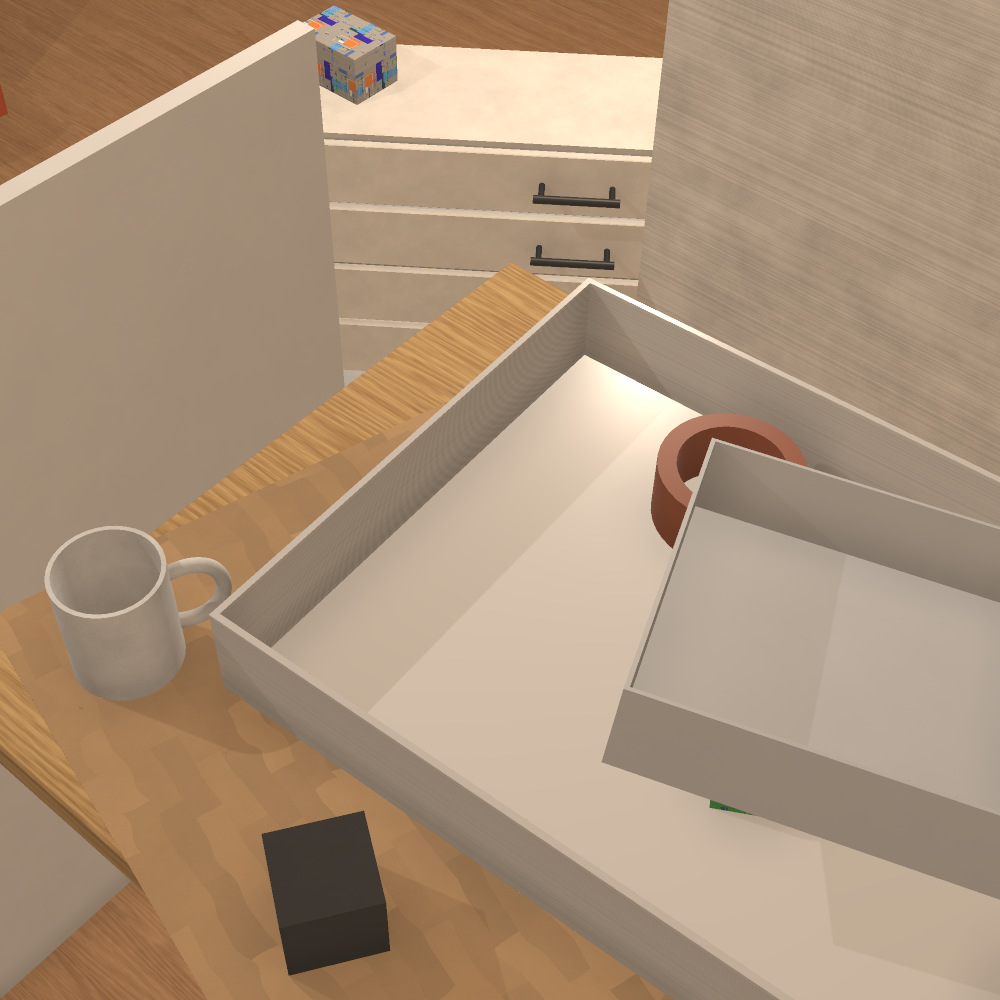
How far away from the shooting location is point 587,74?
1.97 m

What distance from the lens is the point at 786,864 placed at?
0.88 metres

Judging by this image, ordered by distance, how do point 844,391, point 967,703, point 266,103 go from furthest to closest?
point 844,391 → point 266,103 → point 967,703

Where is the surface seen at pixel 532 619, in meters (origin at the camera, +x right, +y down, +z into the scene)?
(0.022, 0.079, 0.994)

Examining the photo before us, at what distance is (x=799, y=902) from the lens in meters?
0.86

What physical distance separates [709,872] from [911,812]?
153 millimetres

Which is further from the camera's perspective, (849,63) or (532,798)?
(849,63)

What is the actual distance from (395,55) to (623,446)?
100.5 centimetres

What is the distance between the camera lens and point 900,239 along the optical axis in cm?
124.4

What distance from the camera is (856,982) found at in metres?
0.83

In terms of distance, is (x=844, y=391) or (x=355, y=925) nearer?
(x=355, y=925)

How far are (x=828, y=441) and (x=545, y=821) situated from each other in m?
0.35

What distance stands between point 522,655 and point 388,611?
0.10 metres

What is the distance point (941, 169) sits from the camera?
1179 mm

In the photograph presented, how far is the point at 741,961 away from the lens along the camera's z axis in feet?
2.74

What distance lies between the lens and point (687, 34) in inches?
49.91

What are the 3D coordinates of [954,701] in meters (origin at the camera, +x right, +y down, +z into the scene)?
(0.268, 0.119, 0.884)
